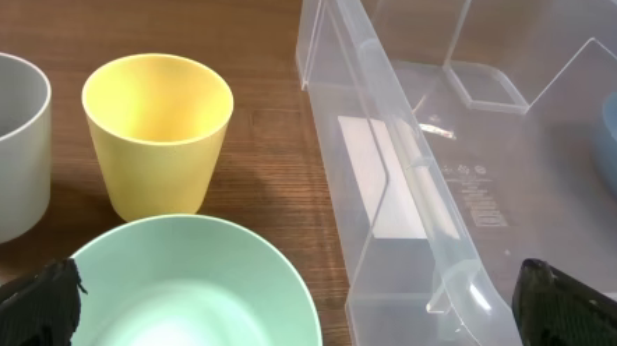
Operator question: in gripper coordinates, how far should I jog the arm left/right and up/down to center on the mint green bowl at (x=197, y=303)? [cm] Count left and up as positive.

+5.4, -12.2

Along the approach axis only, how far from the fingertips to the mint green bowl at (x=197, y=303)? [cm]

10.3

